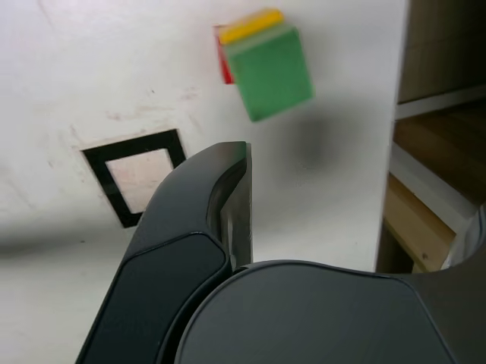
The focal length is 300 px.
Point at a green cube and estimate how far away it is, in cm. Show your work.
Location: (269, 72)
Opposite edges: (237, 85), (304, 58)
Size in pixels = √((304 - 237)² + (85 - 58)²) = 72 px
Actual size ≈ 4.2 cm
Depth = focal length · actual size / size in pixels = 300 · 4.2 / 72 = 17.5 cm
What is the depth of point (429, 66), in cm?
110.6
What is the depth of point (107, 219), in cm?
33.9
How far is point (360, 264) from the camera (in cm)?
45.6
